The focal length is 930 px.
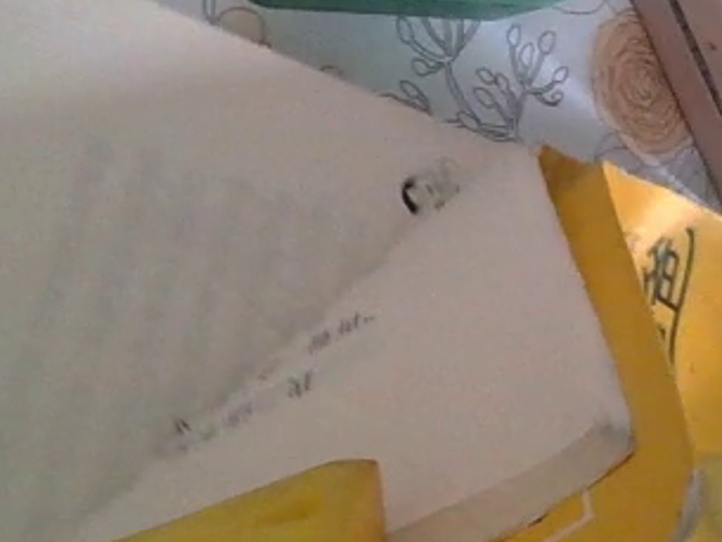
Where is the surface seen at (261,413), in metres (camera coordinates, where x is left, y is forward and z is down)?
(0.015, 0.154, 0.022)

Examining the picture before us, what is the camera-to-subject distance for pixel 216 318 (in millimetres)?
163

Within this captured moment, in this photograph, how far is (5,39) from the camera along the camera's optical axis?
15.2 cm

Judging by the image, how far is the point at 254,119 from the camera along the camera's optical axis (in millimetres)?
169

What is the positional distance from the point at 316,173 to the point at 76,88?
0.043 m

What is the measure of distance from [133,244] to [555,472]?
0.085m

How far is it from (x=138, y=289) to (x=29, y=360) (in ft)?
0.062

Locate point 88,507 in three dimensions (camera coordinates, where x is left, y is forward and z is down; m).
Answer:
(0.042, 0.157, 0.036)

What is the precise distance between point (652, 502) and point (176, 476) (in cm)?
8.3

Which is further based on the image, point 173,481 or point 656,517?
point 173,481

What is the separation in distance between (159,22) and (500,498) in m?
0.101

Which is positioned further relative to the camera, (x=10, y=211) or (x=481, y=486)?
(x=10, y=211)

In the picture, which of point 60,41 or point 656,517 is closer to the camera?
point 656,517

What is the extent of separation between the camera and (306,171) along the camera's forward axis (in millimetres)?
172

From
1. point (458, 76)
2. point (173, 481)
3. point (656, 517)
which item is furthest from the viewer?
point (458, 76)

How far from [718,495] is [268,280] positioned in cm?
10.1

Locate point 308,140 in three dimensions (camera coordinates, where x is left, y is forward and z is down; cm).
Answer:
(0.9, 17.3, -2.4)

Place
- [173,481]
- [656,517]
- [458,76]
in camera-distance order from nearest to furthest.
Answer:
[656,517] < [173,481] < [458,76]

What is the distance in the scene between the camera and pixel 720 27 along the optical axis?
0.674 ft

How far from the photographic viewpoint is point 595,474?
102 millimetres

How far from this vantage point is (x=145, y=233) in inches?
6.35

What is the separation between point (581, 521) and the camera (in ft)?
0.326

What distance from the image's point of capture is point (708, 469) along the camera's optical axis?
84mm
